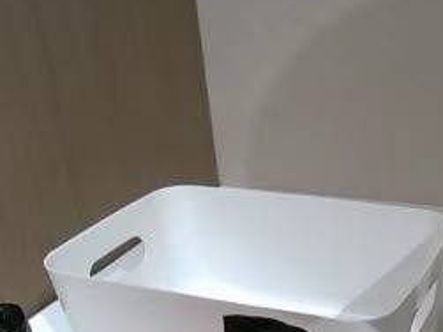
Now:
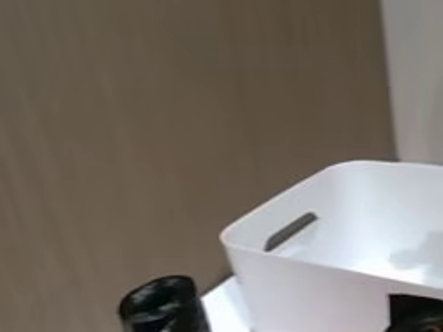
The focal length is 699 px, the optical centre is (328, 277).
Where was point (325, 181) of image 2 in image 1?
[149, 205]
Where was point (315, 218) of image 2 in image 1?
[140, 241]
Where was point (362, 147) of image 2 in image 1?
[186, 170]
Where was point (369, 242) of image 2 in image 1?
[199, 264]
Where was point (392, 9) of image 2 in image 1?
[214, 36]
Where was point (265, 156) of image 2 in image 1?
[87, 178]
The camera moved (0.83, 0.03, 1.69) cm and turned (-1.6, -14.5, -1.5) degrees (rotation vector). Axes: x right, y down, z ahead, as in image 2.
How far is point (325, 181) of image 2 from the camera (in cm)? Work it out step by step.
In image 1: (149, 205)
Lens distortion: small
Corrected for the turn = (149, 205) rotated by (1.6, 14.5, 1.5) degrees = (332, 185)
Shift in x = 332 - 325 = 7 px, too small to triangulate
Depth ≈ 67.1 cm
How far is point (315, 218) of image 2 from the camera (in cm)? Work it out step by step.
In image 1: (140, 241)
Lens distortion: small
Corrected for the turn = (140, 241) rotated by (1.6, 14.5, 1.5) degrees = (322, 220)
Shift in x = 322 - 315 = 7 px, too small to triangulate
Depth ≈ 68.3 cm
